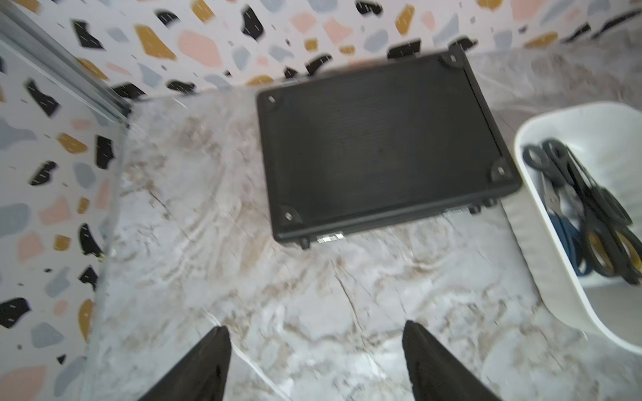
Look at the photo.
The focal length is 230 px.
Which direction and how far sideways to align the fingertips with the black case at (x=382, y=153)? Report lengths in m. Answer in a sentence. The arm's lateral step to align the jaws with the black case at (x=382, y=153) is 0.079 m to the right.
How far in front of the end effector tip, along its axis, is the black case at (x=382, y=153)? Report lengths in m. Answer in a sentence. The gripper's remaining advance to be level with the black case at (x=382, y=153) is 0.207 m.
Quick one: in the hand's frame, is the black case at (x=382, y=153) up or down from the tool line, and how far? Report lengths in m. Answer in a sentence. Measured in the wrist cam image, the black case at (x=382, y=153)'s vertical distance from the end effector's aim line is 0.018 m up.
